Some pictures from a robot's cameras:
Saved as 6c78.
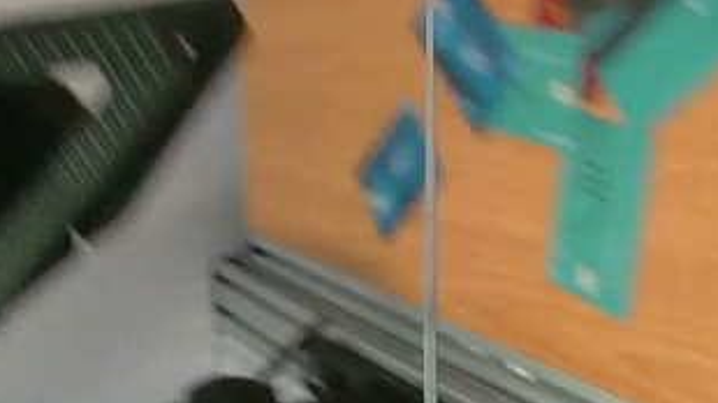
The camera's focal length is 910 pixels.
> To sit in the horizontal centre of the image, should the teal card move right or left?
Left.
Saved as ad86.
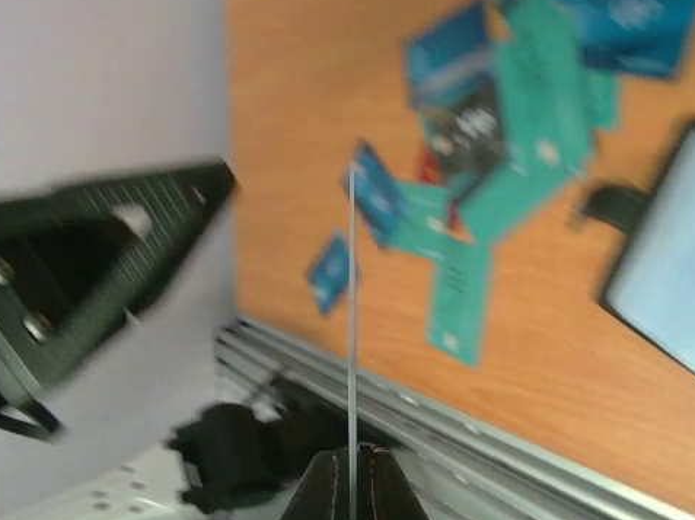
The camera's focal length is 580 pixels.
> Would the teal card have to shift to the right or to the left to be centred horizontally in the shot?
Left.
